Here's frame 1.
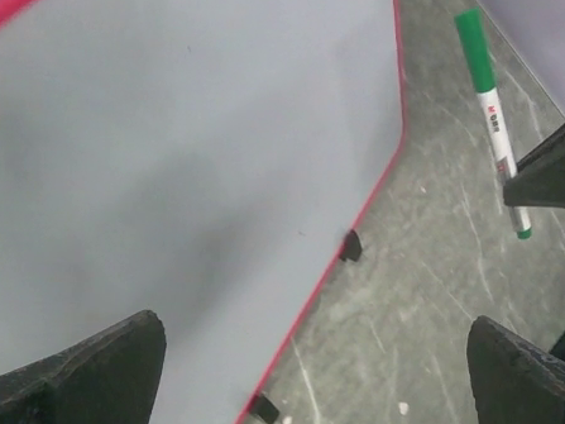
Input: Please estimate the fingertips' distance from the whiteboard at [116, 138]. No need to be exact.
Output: 12 cm from the fingertips.
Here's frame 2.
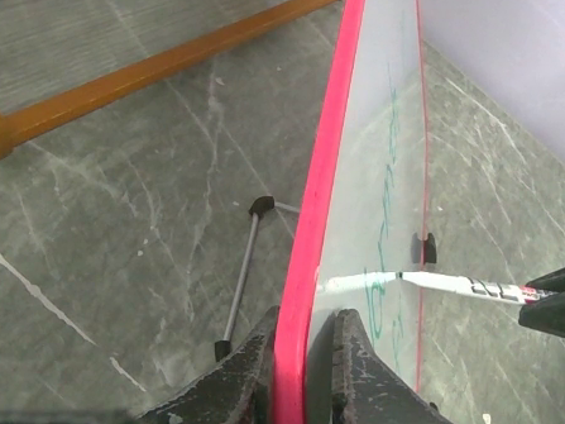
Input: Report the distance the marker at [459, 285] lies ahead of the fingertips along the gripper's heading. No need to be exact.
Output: Looks like 9 cm.
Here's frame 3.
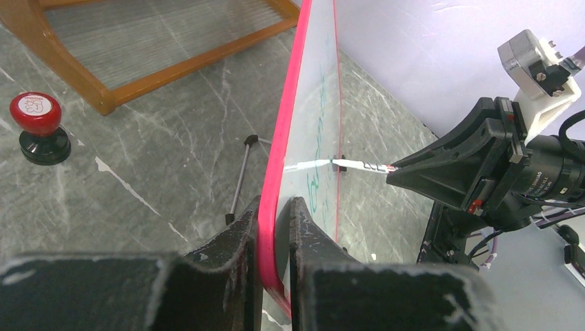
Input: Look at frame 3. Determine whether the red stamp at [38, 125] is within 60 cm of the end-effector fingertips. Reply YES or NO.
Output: YES
